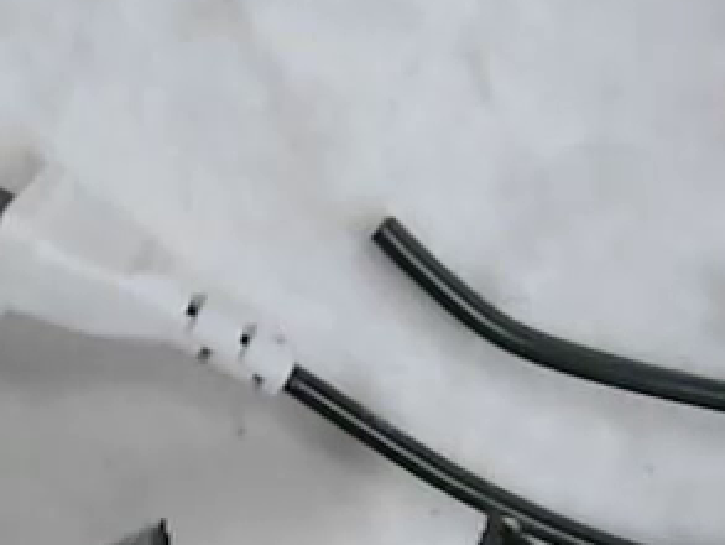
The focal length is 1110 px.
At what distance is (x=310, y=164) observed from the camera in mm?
141

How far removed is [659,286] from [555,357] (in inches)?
0.59

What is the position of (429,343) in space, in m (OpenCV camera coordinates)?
(0.008, 0.009, 0.142)

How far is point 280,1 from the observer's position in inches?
5.49

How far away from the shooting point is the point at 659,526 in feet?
0.465

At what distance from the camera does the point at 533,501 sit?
14.2 centimetres

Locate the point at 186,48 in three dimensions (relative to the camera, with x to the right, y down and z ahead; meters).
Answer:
(-0.022, -0.028, 0.140)

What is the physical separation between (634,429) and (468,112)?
44 millimetres

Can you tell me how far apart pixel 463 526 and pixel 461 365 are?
2.1 centimetres

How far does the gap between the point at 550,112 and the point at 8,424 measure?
0.080 metres

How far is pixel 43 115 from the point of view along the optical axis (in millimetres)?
142

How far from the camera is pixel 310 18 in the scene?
0.457 ft

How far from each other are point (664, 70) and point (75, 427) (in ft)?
0.280

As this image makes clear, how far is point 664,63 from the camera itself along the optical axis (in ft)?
0.452

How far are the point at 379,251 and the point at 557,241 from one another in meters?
0.021

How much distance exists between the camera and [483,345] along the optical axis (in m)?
0.141

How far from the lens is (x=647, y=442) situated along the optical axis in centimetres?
14.1

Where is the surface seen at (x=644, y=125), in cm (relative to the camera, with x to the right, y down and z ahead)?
(3.3, -1.7, 13.8)
